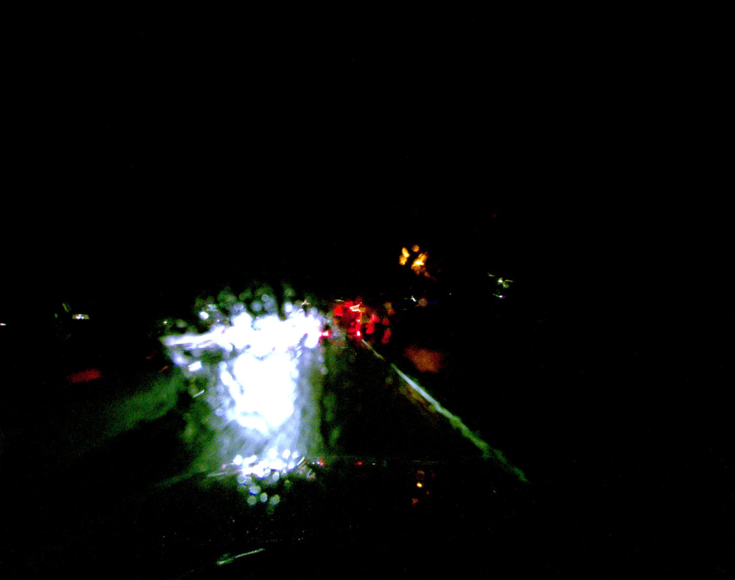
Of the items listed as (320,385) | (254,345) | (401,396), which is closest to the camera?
(401,396)

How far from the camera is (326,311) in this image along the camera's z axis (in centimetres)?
1384

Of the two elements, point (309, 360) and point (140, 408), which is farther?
point (309, 360)

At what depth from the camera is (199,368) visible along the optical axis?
18.3ft

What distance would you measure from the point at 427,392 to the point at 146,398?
476cm

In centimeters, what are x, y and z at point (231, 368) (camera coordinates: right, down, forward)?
(-431, 244, 1109)

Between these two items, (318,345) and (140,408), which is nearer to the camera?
(140,408)

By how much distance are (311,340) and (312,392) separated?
20.6 feet

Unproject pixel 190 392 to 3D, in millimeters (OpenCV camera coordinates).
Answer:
(-2652, 1513, 5169)

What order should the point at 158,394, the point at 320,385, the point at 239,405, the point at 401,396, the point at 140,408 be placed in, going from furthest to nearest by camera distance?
1. the point at 320,385
2. the point at 401,396
3. the point at 239,405
4. the point at 158,394
5. the point at 140,408

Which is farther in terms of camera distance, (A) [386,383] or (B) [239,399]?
(A) [386,383]

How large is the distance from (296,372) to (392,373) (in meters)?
2.67

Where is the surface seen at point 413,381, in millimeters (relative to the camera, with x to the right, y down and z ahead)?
(1014, 2034, 8238)

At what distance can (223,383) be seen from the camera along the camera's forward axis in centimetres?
856

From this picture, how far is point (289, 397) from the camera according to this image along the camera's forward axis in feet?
23.1

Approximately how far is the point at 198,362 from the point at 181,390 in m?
0.64

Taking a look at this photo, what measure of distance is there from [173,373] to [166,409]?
1.66 feet

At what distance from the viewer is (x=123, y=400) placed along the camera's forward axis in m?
3.56

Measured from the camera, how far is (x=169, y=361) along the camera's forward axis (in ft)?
15.6

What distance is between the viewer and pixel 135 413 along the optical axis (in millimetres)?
3801

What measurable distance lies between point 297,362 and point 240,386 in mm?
4657

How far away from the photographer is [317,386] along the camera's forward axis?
26.0ft

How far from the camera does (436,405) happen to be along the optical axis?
6.46 metres
